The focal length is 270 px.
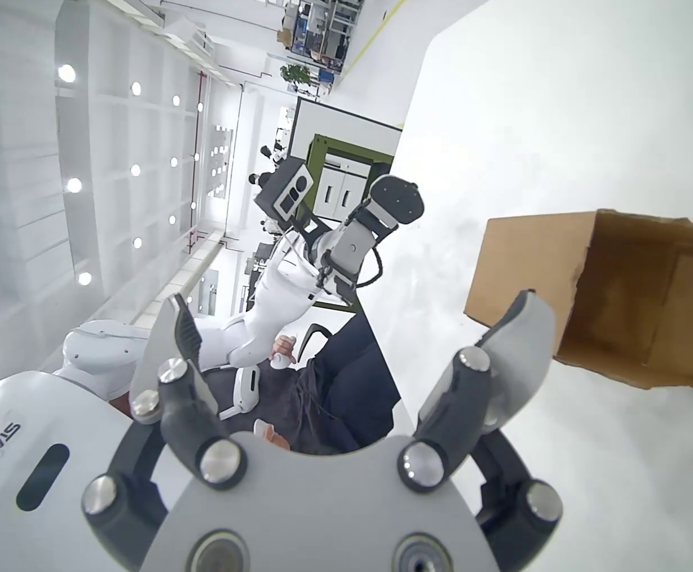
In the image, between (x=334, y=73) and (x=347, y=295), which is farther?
(x=334, y=73)

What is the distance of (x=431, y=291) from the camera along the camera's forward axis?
40.5 cm

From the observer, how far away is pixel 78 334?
413 mm

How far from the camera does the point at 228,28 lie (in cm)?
345.2

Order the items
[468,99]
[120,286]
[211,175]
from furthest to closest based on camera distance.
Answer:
[211,175]
[120,286]
[468,99]

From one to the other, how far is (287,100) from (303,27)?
1404 mm

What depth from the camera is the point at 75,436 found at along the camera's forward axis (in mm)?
282

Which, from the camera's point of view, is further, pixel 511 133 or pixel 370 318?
pixel 370 318

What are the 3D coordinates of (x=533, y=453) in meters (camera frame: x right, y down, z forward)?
(0.160, 0.142, 0.226)

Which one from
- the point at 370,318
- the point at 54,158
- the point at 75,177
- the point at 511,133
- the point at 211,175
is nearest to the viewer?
the point at 511,133

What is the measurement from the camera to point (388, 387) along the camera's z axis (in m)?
0.75

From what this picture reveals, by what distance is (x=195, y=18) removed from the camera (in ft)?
10.93

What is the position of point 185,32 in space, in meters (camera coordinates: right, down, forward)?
(-2.359, -3.709, 3.380)

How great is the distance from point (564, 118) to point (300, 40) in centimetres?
483.5

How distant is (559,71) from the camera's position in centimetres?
23.0

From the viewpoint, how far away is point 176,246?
5.44m

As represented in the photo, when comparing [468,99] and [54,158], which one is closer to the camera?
[468,99]

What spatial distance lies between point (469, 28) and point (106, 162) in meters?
5.14

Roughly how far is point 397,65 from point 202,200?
5.25m

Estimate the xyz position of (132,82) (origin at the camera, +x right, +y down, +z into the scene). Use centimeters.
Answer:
(-328.3, -312.6, 357.0)

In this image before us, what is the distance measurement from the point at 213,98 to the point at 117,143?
220.9 centimetres

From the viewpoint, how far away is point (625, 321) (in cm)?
13.6

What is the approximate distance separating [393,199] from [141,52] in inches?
227.85
